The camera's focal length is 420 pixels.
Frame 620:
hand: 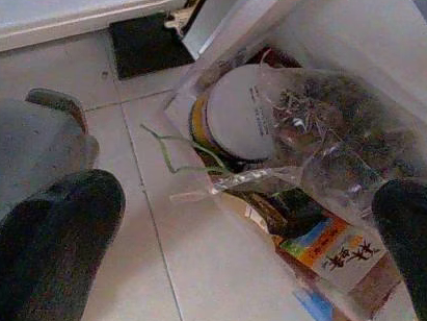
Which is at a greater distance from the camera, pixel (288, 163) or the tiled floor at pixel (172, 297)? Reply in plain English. From the camera's viewpoint, the farther of pixel (288, 163) and the tiled floor at pixel (172, 297) is the tiled floor at pixel (172, 297).
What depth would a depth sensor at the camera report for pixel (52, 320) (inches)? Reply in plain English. The distance between the lens and pixel (52, 320) is 2.7 in.
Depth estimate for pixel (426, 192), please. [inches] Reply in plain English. Pixel (426, 192) sits 3.4 in from the camera.
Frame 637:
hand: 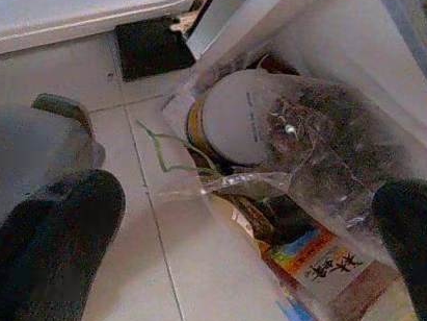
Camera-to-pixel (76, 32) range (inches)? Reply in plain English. Pixel (76, 32) has a depth from the camera of 18.4 in.
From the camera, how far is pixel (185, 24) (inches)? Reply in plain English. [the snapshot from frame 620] Looking through the camera, pixel (185, 24) is about 19.1 in away.
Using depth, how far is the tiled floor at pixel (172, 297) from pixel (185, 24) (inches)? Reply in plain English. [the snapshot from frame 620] The direct distance between the tiled floor at pixel (172, 297) and pixel (185, 24) works out to 13.2 in.
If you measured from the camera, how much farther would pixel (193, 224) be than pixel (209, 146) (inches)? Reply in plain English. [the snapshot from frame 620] The depth gap between pixel (209, 146) and the farther pixel (193, 224) is 6.3 in.
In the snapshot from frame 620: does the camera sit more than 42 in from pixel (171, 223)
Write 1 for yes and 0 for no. 0
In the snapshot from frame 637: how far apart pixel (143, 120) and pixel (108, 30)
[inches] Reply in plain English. Pixel (143, 120) and pixel (108, 30) sit about 4.6 in from each other.
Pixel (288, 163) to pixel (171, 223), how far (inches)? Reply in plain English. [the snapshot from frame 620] The segment joining pixel (288, 163) and pixel (171, 223) has a length of 9.9 in.
